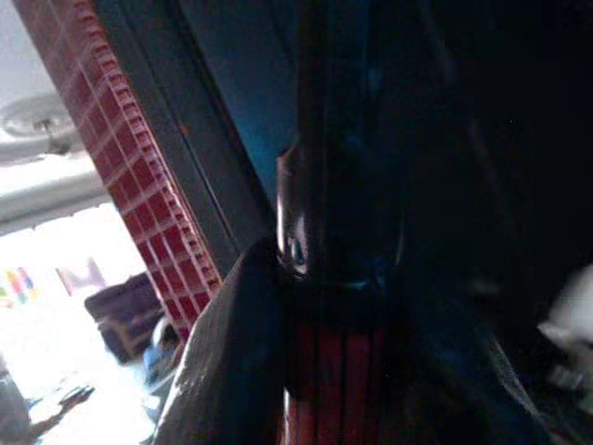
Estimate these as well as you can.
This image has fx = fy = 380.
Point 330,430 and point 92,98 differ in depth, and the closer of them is point 330,430.
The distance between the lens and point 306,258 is 6.4 centimeters.
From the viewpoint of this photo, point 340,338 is 6.6 centimeters away.
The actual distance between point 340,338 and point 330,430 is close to 2.2 centimeters.
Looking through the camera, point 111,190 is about 60.6 centimeters away.
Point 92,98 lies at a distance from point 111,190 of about 14.1 centimeters.
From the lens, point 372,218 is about 6.0 centimeters away.
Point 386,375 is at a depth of 6.7 centimeters.
